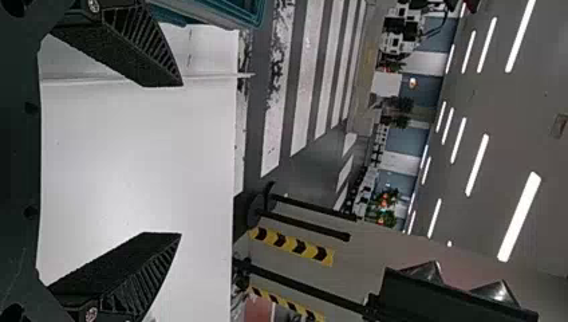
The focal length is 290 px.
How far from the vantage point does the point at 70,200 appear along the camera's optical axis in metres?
0.316

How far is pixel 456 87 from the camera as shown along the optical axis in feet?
31.797

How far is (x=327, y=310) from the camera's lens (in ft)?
8.424

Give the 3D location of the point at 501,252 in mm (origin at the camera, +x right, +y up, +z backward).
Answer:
(2745, -1178, -3631)

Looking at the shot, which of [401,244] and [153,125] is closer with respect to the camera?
[153,125]

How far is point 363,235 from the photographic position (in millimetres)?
2810

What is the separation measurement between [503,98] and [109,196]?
633.4 centimetres

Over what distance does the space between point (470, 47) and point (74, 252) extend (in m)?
10.908

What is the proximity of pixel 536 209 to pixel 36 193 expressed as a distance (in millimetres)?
4240

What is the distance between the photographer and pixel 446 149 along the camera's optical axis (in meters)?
8.800

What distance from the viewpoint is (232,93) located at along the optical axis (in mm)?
562

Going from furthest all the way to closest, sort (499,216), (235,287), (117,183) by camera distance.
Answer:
(499,216)
(235,287)
(117,183)

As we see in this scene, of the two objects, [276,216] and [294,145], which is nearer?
[276,216]

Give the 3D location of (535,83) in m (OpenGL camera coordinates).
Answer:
(3.448, 1.042, -3.953)

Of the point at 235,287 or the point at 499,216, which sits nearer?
the point at 235,287

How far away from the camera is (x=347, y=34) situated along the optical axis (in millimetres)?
4649

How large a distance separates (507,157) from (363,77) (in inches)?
133.81

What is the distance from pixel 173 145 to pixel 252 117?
186.1 cm

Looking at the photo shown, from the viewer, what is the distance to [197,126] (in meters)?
0.489

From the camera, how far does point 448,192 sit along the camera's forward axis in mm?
7458

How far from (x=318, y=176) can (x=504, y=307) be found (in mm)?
3566

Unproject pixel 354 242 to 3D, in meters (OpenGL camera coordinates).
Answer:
(0.648, -0.763, -2.683)

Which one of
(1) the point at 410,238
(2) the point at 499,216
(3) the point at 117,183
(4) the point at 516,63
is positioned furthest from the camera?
(4) the point at 516,63
